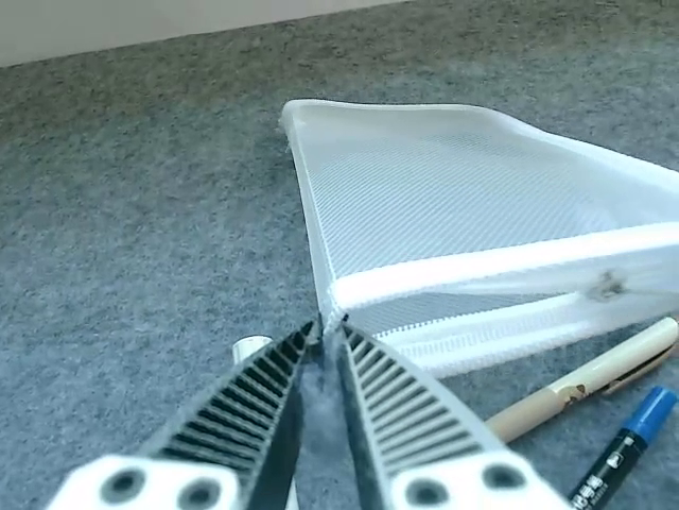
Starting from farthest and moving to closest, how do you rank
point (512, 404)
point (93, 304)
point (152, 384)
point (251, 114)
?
1. point (251, 114)
2. point (93, 304)
3. point (152, 384)
4. point (512, 404)

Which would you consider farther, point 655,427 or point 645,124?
point 645,124

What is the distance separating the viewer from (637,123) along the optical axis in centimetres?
29.7

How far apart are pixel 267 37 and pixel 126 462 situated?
402 mm

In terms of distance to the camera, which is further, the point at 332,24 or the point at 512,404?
the point at 332,24

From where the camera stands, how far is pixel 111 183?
1.065 feet

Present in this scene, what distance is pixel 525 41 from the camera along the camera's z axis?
0.363m

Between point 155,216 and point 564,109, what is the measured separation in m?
0.270

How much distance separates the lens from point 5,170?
0.348 metres

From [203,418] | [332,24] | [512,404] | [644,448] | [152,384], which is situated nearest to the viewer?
[203,418]

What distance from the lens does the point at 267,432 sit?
9.1cm

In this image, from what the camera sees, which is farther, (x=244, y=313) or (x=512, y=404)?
(x=244, y=313)

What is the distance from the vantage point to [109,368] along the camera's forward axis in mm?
240

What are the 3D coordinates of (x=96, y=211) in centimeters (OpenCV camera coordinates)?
(-15.6, -2.8, 30.9)

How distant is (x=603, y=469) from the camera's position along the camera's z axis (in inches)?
7.00

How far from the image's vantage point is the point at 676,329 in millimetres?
206

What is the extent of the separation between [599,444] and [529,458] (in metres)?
0.028

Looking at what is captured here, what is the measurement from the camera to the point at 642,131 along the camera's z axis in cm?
29.2

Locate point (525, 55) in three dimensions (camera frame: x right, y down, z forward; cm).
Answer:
(13.6, -14.6, 35.3)

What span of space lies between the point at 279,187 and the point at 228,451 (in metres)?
0.231

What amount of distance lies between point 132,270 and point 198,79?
0.187 meters

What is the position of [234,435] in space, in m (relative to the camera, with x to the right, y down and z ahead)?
(-0.019, 0.033, 0.089)

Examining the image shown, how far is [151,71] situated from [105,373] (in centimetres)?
27.0
